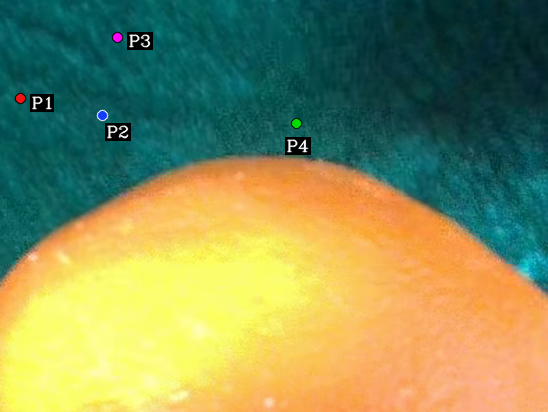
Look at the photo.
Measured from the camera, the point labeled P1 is 20.9 centimeters away.
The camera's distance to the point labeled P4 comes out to 21.5 centimeters.
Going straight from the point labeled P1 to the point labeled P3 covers 3.7 centimeters.
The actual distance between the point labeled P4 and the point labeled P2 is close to 6.1 centimeters.
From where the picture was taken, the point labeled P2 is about 21.2 centimeters away.
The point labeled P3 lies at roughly 20.4 centimeters from the camera.
